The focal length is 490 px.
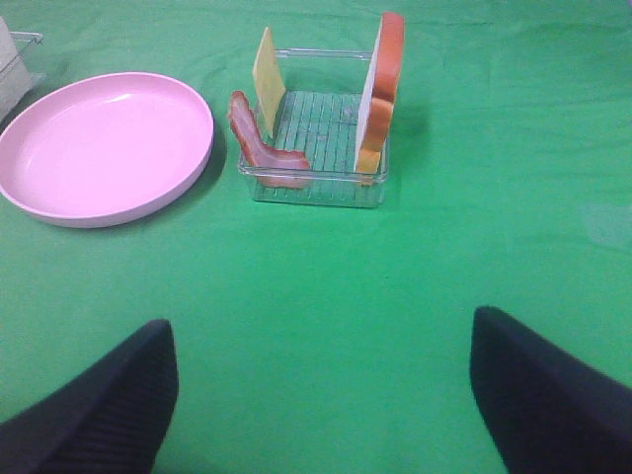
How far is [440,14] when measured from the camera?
2.213ft

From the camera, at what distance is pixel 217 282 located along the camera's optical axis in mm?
410

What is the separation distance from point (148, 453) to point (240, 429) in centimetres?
25.4

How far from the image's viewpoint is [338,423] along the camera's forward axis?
1.107 ft

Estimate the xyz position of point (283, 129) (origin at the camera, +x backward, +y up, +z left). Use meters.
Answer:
(-0.530, 0.096, 0.034)

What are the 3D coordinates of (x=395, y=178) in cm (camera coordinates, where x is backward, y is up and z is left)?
(-48.4, 4.1, -7.8)

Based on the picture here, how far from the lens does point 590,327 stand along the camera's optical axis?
0.380 m

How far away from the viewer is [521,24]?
656 millimetres

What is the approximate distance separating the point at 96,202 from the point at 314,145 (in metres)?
0.217

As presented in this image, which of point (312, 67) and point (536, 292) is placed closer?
point (536, 292)

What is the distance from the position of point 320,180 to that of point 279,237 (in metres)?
0.062

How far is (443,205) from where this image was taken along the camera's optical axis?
46.0cm

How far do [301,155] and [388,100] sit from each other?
11.5 centimetres

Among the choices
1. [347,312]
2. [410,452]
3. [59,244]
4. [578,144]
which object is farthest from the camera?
[578,144]

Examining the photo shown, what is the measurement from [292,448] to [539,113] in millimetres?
429

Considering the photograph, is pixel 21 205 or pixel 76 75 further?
pixel 76 75

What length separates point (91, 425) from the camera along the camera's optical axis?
78 mm

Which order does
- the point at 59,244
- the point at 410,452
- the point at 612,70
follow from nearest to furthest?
the point at 410,452 → the point at 59,244 → the point at 612,70

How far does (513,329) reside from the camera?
104mm

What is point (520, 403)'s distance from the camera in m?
0.096

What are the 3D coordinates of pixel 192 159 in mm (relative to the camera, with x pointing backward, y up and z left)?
(-492, 60, 123)

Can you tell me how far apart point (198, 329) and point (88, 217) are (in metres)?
0.138

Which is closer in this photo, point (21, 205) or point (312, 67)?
point (21, 205)
